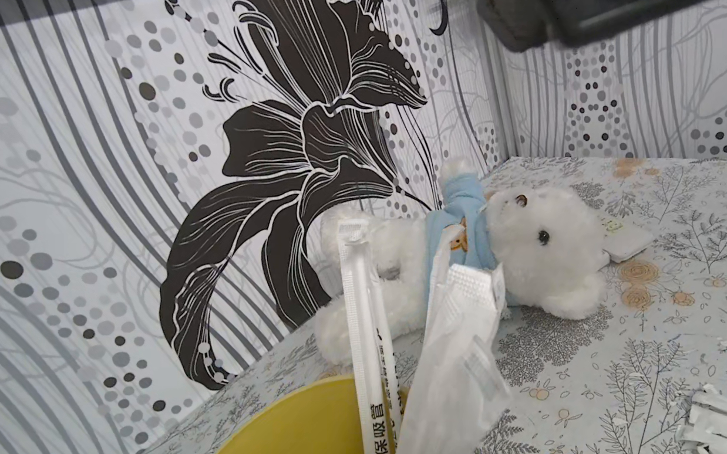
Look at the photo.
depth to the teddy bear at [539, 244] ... 35 centimeters
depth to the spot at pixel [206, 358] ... 52 centimeters
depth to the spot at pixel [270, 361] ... 51 centimeters
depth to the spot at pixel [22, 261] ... 43 centimeters
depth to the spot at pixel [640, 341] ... 31 centimeters
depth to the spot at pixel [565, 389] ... 30 centimeters
